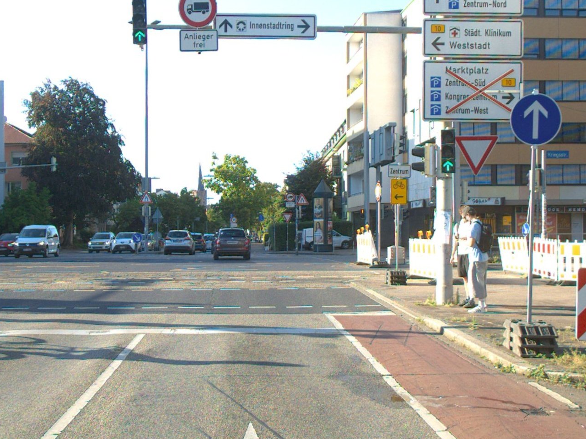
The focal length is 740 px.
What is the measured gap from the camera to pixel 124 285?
1891cm

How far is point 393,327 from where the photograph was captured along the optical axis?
37.4 feet

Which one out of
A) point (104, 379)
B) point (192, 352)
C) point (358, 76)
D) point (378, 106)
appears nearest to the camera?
point (104, 379)

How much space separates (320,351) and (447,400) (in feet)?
9.09

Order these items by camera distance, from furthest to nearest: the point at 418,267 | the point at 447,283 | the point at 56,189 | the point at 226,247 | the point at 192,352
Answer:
the point at 56,189, the point at 226,247, the point at 418,267, the point at 447,283, the point at 192,352

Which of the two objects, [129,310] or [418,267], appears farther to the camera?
[418,267]

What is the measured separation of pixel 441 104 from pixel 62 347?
8553mm

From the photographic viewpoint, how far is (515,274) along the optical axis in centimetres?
2207

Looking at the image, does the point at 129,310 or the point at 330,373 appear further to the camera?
the point at 129,310

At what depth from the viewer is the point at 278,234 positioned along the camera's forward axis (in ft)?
217

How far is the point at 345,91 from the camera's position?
65.2m

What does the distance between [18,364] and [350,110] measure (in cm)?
5956

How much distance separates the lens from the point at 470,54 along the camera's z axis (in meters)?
14.5

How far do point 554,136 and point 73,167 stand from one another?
72880mm

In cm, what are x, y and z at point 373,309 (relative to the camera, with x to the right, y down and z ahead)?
(150, 162, 1402)

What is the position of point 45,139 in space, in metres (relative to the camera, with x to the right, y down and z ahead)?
(-26.18, -8.12, 76.82)

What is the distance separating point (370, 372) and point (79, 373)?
10.2 ft

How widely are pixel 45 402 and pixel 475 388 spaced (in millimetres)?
4047

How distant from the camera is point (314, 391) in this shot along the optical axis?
23.2 ft

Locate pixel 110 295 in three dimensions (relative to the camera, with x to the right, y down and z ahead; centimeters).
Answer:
(-408, 161, 1630)

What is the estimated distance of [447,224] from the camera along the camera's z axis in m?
54.8

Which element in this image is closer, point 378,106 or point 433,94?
point 433,94

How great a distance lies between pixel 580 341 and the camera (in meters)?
9.82
